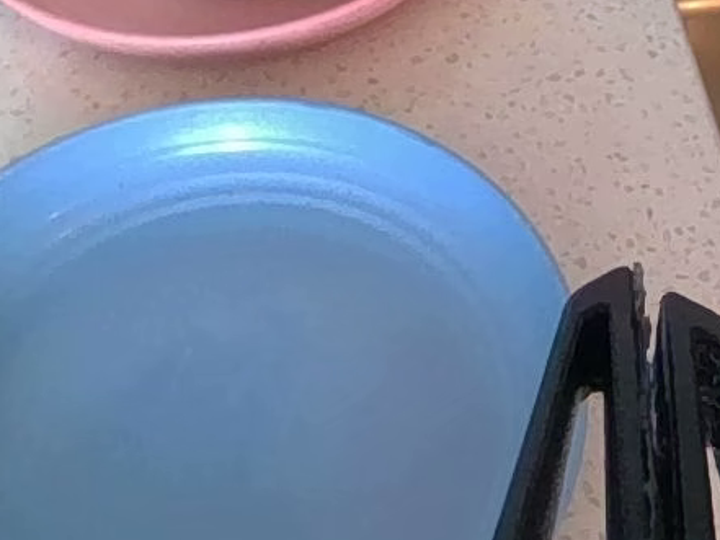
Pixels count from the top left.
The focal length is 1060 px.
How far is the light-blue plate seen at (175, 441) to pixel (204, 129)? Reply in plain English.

It's about 95 millimeters.

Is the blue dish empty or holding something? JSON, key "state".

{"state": "empty"}

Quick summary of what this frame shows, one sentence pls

A blue plate on a pale speckled countertop, with part of a pink dish at the top edge and black gripper fingers at the lower right.

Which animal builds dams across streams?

the beaver

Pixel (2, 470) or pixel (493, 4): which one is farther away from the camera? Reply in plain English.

That would be pixel (493, 4).

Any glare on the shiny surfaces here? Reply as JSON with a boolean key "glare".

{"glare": true}

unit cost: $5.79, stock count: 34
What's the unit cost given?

$5.79

